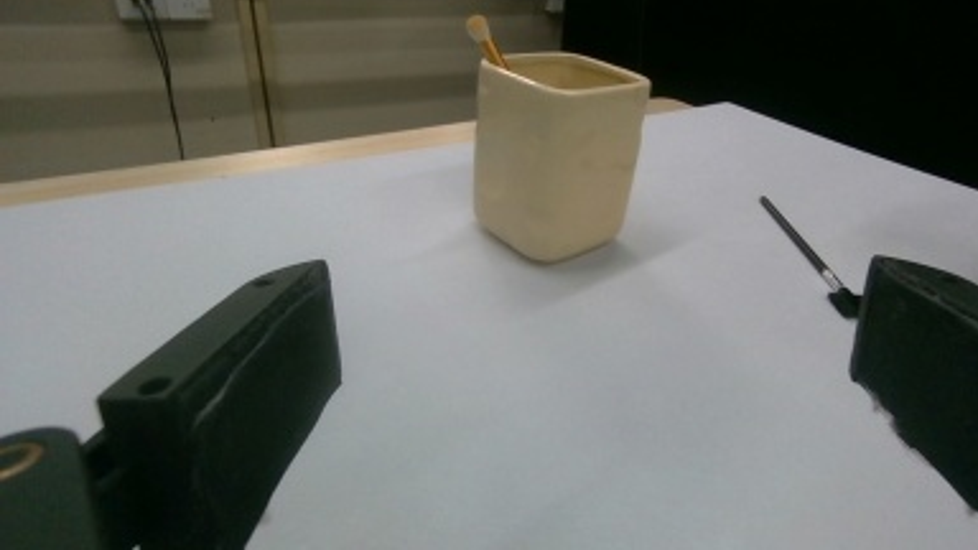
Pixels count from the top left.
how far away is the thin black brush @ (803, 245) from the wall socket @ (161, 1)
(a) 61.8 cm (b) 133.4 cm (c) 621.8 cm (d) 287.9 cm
b
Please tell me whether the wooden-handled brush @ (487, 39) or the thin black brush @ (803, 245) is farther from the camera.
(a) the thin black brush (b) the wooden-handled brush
a
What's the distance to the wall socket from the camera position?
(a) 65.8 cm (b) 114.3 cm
b
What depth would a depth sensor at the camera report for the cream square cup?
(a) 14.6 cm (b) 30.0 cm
b
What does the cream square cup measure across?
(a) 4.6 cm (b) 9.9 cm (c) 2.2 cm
b
